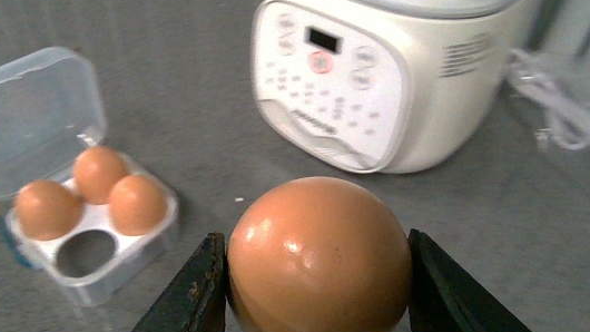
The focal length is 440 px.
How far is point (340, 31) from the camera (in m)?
0.314
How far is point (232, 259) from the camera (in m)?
0.092
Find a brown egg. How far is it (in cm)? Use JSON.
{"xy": [320, 252], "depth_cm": 8.4}
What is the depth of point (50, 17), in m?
0.646
